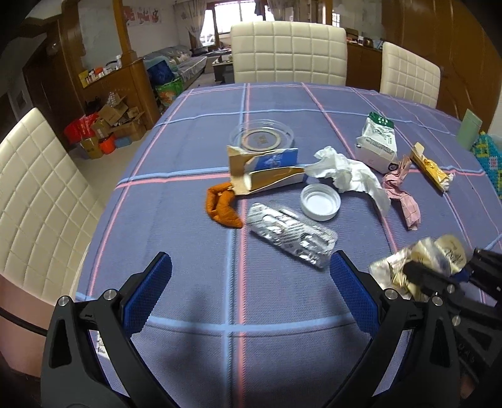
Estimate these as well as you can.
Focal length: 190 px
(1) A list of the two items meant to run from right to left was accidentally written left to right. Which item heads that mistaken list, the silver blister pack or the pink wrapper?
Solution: the silver blister pack
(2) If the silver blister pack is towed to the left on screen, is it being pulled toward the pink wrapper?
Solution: no
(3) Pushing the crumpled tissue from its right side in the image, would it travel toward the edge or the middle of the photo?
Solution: the middle
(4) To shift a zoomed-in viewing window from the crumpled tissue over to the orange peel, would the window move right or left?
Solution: left
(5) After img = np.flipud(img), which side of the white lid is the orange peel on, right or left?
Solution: left
